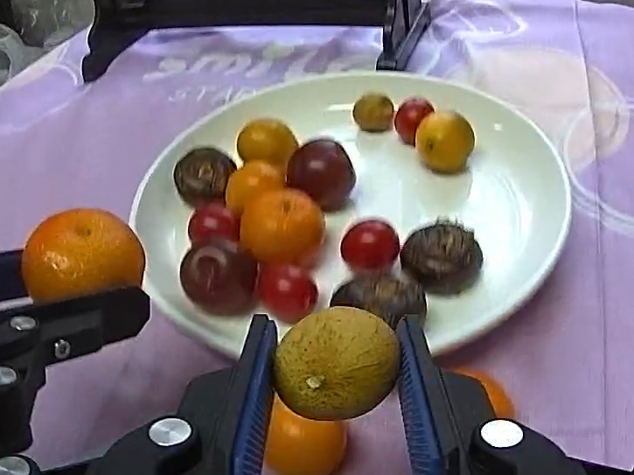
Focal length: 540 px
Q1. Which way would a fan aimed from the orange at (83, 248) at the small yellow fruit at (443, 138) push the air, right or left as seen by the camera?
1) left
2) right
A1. 2)

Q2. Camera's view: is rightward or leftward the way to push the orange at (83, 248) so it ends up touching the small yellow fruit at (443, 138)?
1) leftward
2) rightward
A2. 2)

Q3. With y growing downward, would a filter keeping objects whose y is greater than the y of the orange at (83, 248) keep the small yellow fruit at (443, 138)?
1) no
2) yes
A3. 1)

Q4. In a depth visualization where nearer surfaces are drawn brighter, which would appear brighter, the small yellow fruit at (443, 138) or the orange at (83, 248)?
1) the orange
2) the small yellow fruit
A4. 1)

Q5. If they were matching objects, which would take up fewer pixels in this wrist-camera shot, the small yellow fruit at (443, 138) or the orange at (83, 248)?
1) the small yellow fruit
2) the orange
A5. 1)

